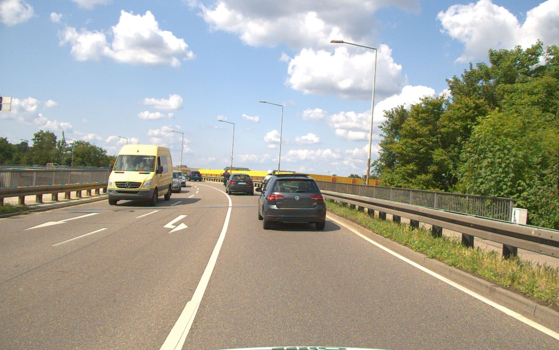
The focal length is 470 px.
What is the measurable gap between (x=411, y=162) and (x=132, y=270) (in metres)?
20.7

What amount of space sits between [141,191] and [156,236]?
9449 millimetres

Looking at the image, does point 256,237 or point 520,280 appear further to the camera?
point 256,237

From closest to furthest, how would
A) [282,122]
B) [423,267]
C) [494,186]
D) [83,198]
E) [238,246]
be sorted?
[423,267]
[238,246]
[494,186]
[83,198]
[282,122]

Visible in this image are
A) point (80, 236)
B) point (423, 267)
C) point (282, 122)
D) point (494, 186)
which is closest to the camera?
point (423, 267)

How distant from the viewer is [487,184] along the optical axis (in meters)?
13.0

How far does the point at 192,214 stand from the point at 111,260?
8.74 meters

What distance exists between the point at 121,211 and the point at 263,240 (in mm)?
8523

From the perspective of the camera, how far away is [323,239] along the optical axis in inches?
442

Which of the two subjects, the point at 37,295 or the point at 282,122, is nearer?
the point at 37,295

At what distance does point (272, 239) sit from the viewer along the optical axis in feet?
35.6

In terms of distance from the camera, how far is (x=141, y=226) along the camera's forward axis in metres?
13.1

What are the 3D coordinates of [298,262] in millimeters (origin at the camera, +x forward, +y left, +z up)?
(8223, -251, -1500)

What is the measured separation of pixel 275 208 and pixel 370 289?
585 cm

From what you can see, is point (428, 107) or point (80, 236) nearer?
point (80, 236)

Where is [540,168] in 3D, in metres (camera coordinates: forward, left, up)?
(12.70, -6.92, 0.09)

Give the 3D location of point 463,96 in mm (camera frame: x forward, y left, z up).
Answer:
(24338, -9300, 3740)

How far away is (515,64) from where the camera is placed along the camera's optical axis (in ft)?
85.6

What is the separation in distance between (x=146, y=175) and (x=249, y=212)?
5.31m

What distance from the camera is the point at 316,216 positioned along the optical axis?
12.1 meters

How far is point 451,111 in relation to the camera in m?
23.2

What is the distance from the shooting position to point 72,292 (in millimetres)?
5841

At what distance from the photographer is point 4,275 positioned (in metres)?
6.78
